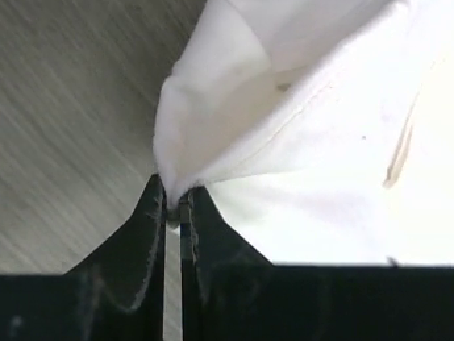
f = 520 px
Euclidean distance to the white t-shirt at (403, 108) from fingertips: 5.5 inches
